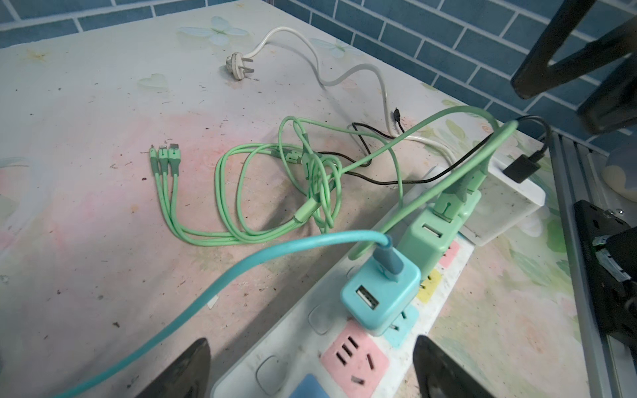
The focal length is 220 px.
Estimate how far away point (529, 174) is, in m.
0.186
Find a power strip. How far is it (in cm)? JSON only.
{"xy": [284, 366], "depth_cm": 13.0}
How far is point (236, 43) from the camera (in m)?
0.396
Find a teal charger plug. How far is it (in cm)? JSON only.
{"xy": [381, 289], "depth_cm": 11.7}
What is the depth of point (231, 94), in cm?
31.2
